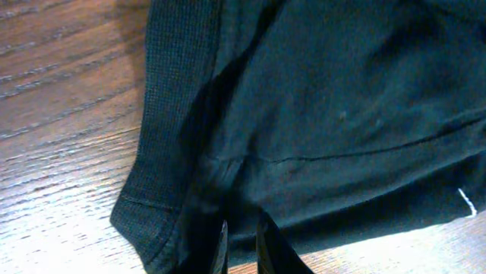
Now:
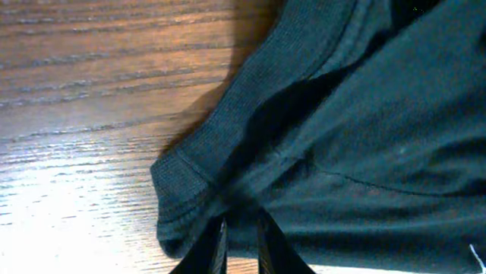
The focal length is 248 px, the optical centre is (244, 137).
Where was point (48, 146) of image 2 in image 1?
out of view
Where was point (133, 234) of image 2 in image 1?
out of view
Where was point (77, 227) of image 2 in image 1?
out of view
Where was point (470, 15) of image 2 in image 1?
out of view
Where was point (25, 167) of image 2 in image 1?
out of view
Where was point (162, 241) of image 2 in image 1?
out of view
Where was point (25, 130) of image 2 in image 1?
out of view
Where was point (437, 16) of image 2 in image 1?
out of view
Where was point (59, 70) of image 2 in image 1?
out of view
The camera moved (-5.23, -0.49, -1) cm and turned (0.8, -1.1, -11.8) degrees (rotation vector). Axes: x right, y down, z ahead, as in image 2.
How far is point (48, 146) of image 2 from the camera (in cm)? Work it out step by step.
Match in image 1: out of view, so can't triangulate
Depth ≈ 7.8 cm
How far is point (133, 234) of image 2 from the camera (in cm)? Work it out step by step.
Match in image 1: out of view, so can't triangulate
Depth ≈ 9.5 cm
